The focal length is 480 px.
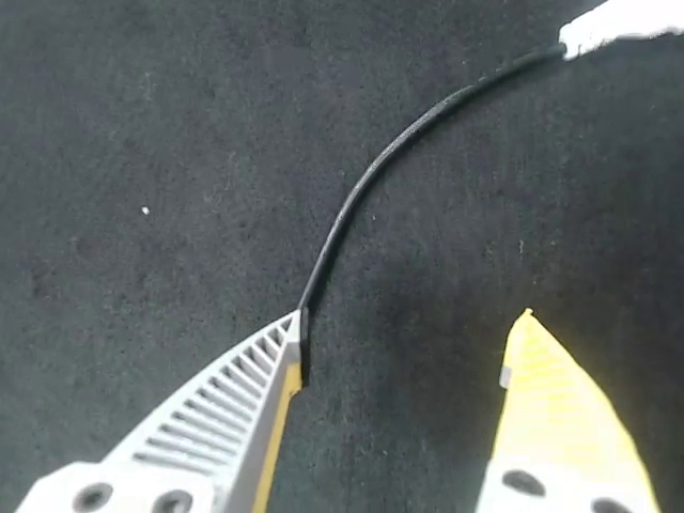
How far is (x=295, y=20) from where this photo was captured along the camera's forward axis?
174 mm

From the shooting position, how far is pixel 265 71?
17.3 centimetres

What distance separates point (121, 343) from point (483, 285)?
0.122 m

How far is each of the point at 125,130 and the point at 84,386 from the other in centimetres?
9.1

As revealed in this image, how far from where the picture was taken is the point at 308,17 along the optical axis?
173 millimetres

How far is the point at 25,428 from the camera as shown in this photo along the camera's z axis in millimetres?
169

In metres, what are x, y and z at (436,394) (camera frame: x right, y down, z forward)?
(0.033, 0.044, 0.150)

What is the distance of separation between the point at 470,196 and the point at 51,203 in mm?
149

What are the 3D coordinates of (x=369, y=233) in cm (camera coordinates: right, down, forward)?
(1.3, -0.6, 16.0)

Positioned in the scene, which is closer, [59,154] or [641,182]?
[641,182]

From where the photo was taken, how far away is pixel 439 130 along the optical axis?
0.160 metres

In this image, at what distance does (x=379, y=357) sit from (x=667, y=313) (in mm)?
86

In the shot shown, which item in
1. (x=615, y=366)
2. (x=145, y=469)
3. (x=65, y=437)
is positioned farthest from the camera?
(x=65, y=437)

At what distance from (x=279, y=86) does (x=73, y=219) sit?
8.8 cm

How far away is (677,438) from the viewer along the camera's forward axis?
0.455 ft

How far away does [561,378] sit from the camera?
0.328 feet

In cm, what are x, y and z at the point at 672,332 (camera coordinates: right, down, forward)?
(10.0, 2.4, 14.2)

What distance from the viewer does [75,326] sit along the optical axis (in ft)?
0.561

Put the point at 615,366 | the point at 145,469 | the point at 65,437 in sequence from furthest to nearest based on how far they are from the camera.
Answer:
the point at 65,437, the point at 615,366, the point at 145,469

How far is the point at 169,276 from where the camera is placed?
0.551 feet

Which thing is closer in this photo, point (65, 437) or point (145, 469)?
point (145, 469)

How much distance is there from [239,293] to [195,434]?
79 mm

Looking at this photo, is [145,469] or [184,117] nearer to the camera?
[145,469]
